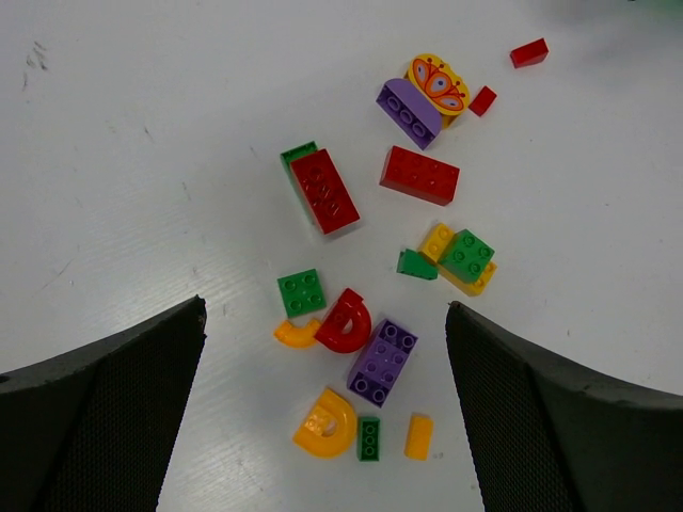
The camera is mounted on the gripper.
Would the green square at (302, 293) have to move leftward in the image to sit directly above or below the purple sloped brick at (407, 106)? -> no
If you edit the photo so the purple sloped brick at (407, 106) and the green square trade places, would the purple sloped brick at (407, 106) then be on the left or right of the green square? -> left
